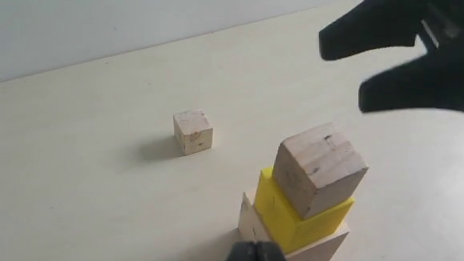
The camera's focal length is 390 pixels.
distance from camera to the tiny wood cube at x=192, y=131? 0.490 m
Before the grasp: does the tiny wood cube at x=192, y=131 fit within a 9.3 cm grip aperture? yep
